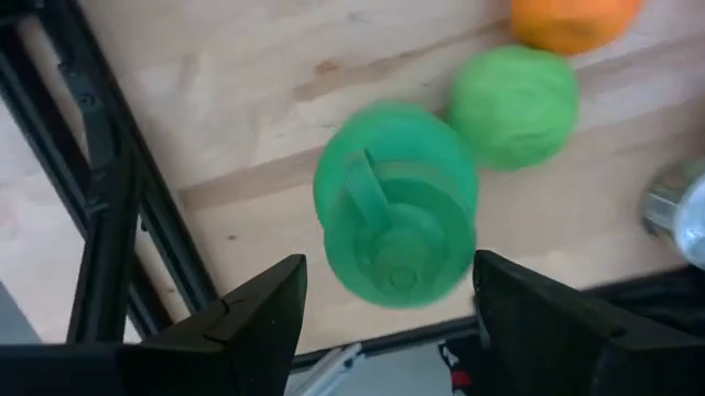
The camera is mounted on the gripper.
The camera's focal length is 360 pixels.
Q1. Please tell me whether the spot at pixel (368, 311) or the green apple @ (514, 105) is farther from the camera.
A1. spot at pixel (368, 311)

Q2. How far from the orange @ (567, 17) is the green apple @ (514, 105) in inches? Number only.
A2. 2.0

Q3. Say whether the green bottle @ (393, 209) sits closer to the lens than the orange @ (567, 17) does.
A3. yep

